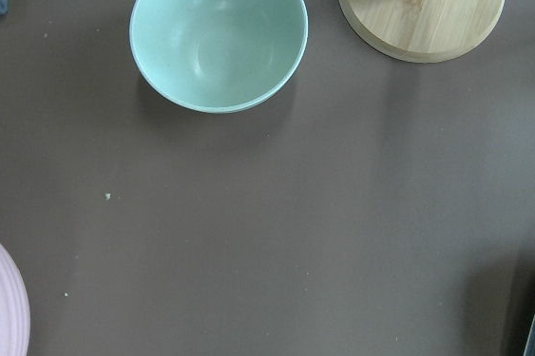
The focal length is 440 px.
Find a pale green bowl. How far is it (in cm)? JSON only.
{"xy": [219, 28], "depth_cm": 38.1}
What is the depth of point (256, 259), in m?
0.349
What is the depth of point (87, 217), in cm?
35.6
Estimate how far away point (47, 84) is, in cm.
38.1
